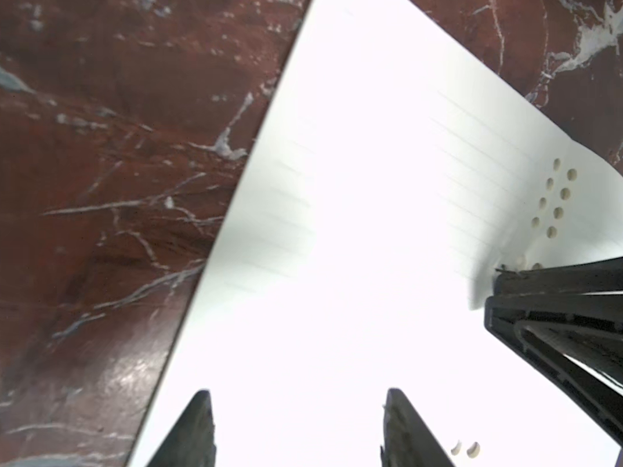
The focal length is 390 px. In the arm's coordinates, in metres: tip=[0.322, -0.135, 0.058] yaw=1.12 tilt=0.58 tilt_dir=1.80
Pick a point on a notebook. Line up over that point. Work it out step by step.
Notebook: pixel (412, 182)
Where the gripper would land: (241, 330)
Offset right in the picture ≈ 0.071 m
Offset up in the picture ≈ 0.043 m
Picture right, in the arm's axes = (cos(yaw), sin(yaw)) = (cos(1.12), sin(1.12)) = (0.436, 0.900)
Picture up, in the arm's axes = (-sin(yaw), cos(yaw)) = (-0.900, 0.436)
Move = offset right × picture right + offset up × picture up = 0.071 × (0.436, 0.900) + 0.043 × (-0.900, 0.436) = (-0.008, 0.083) m
Goal = tip + move = (0.322, -0.135) + (-0.008, 0.083) = (0.314, -0.052) m
Length of the move = √((-0.008)² + 0.083²) = 0.083 m
Lined up already (within 0.02 m)? 0.083 ≥ 0.02, so no
